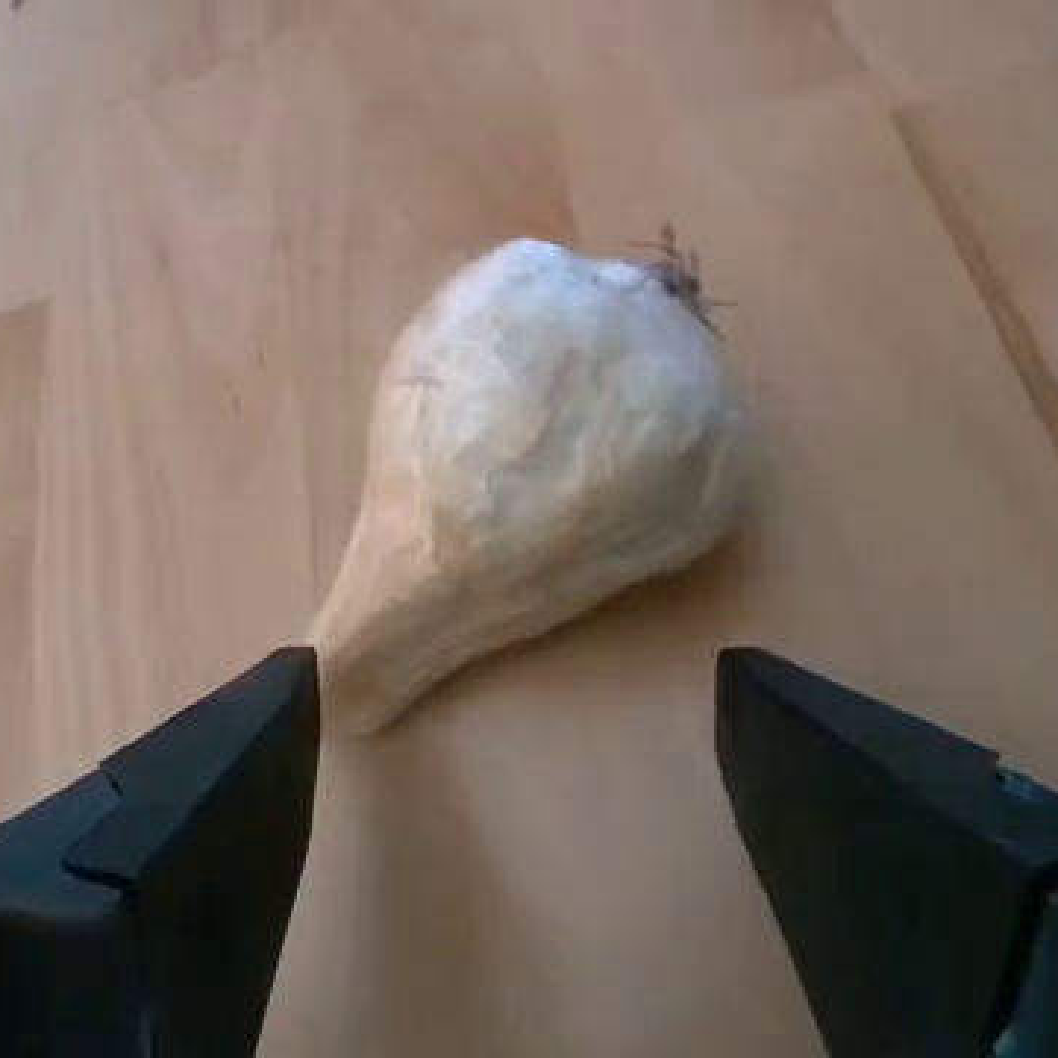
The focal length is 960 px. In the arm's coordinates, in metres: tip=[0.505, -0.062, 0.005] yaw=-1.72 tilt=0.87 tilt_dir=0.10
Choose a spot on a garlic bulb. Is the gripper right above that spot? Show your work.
Garlic bulb: pixel (559, 445)
Where the gripper would land: (537, 717)
Error right in the picture ≈ 0.009 m
Error up in the picture ≈ 0.020 m
Picture right, in the arm's axes = (cos(yaw), sin(yaw)) = (cos(-1.72), sin(-1.72)) = (-0.149, -0.989)
Picture up, in the arm's axes = (-sin(yaw), cos(yaw)) = (0.989, -0.149)
Move = error right × picture right + error up × picture up = 0.009 × (-0.149, -0.989) + 0.020 × (0.989, -0.149) = (0.018, -0.012) m
Goal = tip + move = (0.505, -0.062) + (0.018, -0.012) = (0.523, -0.074) m
Length of the move = √(0.018² + (-0.012)²) = 0.022 m
Lined up (within 0.02 m)? 0.022 ≥ 0.02, so no
